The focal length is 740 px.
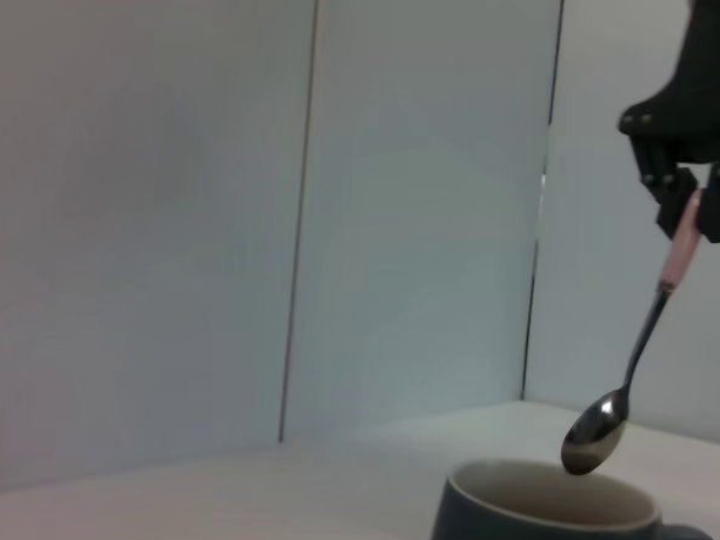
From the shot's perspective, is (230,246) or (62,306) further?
(230,246)

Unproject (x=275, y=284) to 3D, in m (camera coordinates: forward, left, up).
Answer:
(0.607, 0.069, -0.012)

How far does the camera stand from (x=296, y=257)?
0.62 m

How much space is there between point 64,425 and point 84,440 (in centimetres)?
1.9

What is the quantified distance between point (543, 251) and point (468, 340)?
0.547ft

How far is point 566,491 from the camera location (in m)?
0.30

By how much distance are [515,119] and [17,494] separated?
61.0cm

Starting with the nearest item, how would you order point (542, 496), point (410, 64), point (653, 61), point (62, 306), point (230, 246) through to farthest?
1. point (542, 496)
2. point (62, 306)
3. point (230, 246)
4. point (410, 64)
5. point (653, 61)

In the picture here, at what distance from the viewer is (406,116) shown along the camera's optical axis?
69.7 cm

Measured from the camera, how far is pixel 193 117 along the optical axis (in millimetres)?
532

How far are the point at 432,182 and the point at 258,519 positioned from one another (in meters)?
0.39

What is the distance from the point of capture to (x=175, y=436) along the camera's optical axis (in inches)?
22.00

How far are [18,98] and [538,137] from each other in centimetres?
58.9

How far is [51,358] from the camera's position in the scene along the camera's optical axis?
1.581 feet

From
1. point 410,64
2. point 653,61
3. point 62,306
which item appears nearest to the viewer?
point 62,306

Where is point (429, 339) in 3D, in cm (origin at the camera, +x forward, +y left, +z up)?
(76.7, -7.2, -7.1)

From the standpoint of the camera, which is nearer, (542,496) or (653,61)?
(542,496)

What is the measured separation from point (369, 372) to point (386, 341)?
35 mm

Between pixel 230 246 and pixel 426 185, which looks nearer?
pixel 230 246

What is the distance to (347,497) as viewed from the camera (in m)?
0.52

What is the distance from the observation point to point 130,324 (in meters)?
0.52

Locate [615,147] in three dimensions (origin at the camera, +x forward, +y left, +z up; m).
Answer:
(0.847, -0.288, 0.139)

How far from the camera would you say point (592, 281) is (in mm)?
866
